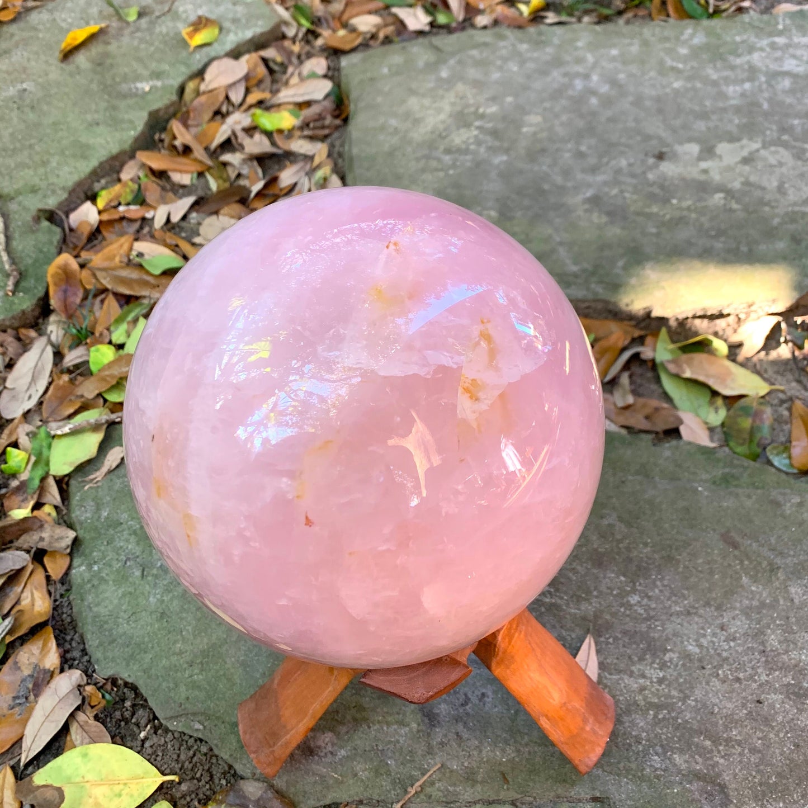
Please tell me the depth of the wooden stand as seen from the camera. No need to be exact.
Approximately 0.45 meters.
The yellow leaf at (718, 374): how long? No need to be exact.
Approximately 0.07 meters.
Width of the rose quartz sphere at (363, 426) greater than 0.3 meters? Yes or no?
no
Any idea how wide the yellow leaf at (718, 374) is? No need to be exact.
About 0.02 meters.
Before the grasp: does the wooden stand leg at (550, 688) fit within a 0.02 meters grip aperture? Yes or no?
no
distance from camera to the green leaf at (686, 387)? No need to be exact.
Estimated at 0.61 meters.
